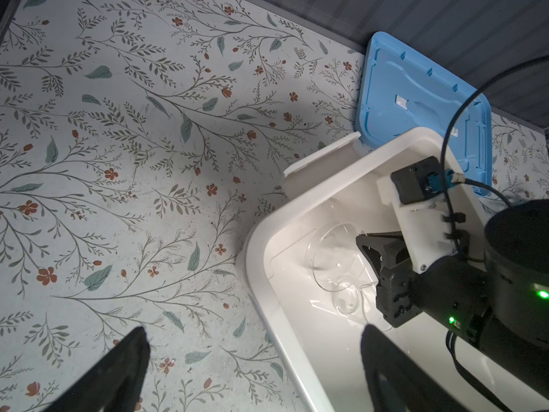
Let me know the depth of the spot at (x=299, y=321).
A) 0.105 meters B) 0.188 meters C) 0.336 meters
C

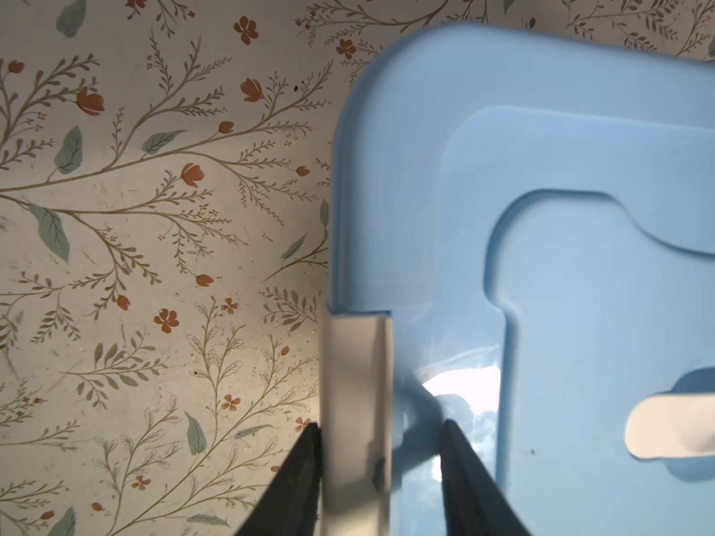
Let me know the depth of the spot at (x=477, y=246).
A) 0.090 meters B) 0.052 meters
A

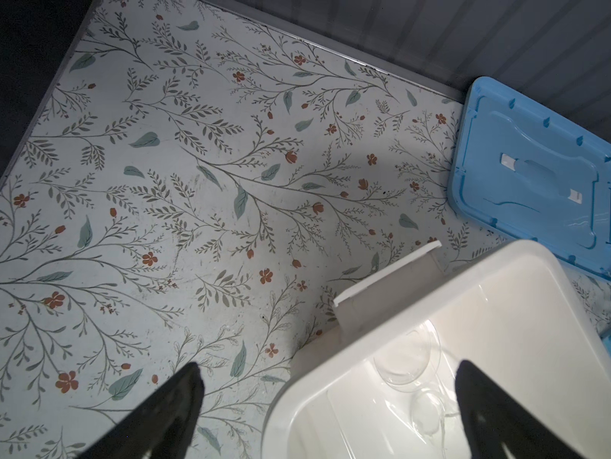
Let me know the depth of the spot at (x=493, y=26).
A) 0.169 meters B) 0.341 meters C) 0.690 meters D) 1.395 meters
B

